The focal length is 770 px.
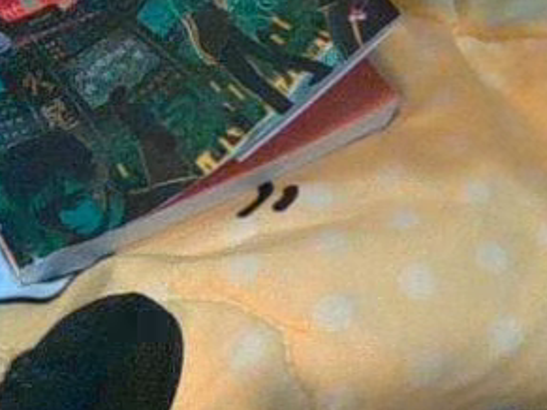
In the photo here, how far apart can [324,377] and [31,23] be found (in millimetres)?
157

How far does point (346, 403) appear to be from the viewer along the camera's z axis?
0.212 m

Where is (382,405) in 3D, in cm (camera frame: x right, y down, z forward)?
(3.1, 5.8, 21.4)

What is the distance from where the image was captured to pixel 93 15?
27.6 centimetres

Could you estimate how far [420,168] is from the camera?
0.839 ft

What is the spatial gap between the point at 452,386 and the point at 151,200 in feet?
0.350

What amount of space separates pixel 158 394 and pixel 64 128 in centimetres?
17.4

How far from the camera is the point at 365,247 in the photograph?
235 mm

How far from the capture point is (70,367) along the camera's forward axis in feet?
0.257

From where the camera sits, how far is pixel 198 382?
207 mm

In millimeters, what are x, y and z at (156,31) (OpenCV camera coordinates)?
(-38, -57, 269)

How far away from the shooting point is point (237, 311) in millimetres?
218

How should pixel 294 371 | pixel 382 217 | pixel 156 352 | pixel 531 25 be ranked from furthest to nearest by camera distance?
pixel 531 25 → pixel 382 217 → pixel 294 371 → pixel 156 352

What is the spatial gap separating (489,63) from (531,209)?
0.067m

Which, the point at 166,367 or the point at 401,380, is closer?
the point at 166,367

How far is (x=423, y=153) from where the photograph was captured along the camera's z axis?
0.851ft

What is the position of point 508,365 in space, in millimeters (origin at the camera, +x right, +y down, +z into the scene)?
(70, 48, 222)

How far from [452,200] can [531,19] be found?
9.2 centimetres

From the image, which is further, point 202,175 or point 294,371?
point 202,175

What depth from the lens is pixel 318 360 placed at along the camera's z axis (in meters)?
0.213

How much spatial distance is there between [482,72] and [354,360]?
0.423ft

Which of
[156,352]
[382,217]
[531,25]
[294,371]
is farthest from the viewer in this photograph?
[531,25]

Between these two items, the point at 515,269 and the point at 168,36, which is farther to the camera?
the point at 168,36
